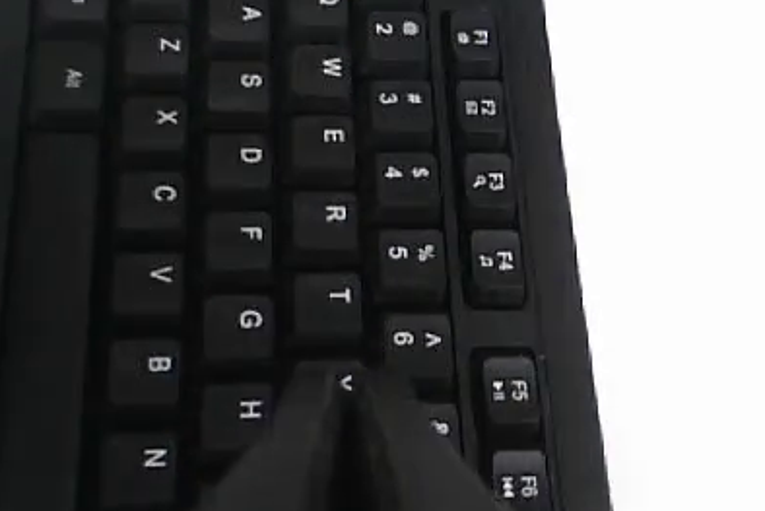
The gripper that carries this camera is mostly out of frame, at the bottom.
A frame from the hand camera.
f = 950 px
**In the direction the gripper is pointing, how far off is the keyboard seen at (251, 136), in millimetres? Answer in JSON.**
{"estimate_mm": 109}

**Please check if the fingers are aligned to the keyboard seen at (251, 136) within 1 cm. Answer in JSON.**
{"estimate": false}

